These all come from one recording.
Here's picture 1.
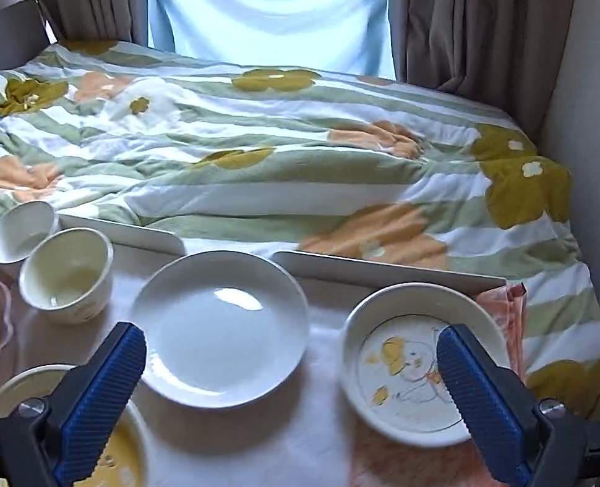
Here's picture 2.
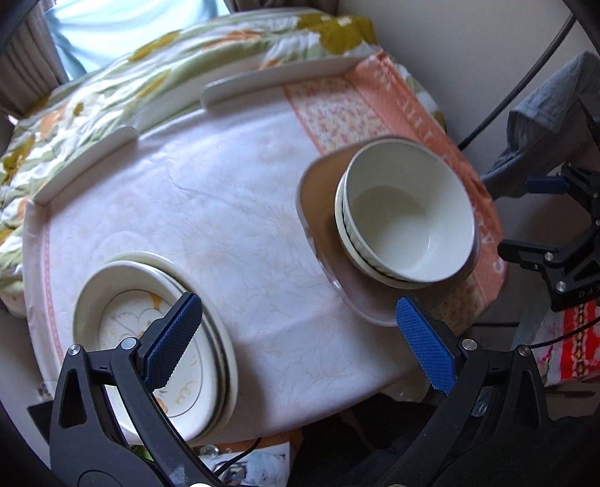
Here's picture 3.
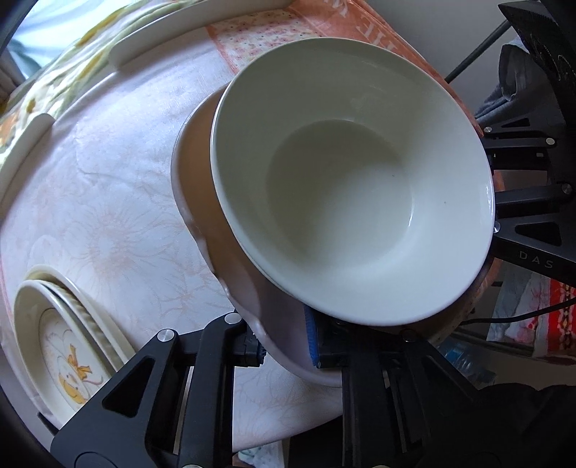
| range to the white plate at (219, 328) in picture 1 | 37.9 cm. |
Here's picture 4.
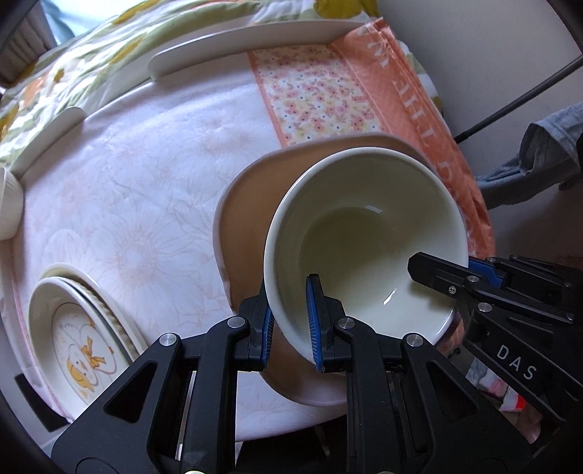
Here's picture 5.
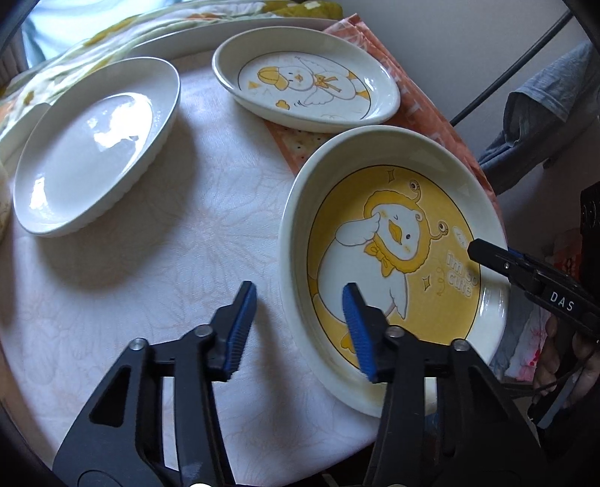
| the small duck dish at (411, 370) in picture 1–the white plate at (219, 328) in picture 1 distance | 19.8 cm. |
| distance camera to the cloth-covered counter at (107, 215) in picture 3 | 12.9 cm. |
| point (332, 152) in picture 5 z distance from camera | 13.1 cm. |
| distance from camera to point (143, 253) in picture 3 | 12.8 cm. |
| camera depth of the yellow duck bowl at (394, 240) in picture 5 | 15.2 cm. |
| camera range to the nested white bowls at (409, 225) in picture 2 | 19.1 cm. |
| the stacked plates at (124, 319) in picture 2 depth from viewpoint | 16.7 cm. |
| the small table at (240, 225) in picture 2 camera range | 22.4 cm. |
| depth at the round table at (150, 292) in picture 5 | 11.3 cm. |
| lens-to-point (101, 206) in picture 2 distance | 22.3 cm. |
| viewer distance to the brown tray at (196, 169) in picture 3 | 8.1 cm. |
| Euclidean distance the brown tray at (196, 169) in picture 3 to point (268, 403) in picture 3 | 15.5 cm. |
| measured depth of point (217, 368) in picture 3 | 5.4 cm. |
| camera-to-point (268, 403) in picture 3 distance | 11.5 cm. |
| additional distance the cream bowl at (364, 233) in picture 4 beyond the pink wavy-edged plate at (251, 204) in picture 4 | 3.0 cm. |
